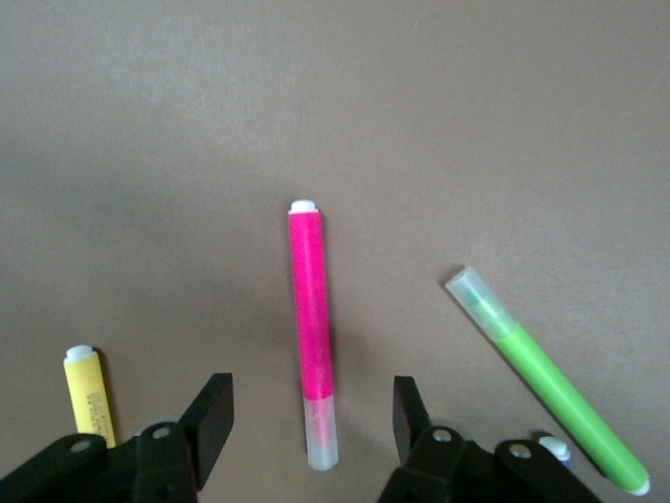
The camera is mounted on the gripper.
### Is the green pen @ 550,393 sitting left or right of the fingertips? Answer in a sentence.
With the gripper as reference, the green pen @ 550,393 sits to the right.

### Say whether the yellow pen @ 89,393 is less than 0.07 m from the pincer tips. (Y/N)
N.

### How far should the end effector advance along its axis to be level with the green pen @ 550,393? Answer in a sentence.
Projected onto the approach axis, the distance from the fingertips to the green pen @ 550,393 comes to 0.021 m.

